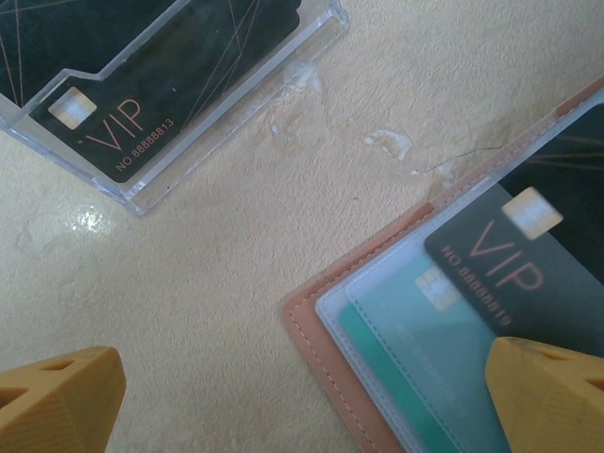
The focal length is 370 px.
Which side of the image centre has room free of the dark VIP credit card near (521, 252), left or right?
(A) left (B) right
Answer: (A)
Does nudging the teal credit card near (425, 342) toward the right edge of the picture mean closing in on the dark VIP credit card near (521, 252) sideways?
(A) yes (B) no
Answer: (A)
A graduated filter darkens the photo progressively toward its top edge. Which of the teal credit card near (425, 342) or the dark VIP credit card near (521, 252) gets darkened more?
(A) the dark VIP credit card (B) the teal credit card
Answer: (A)
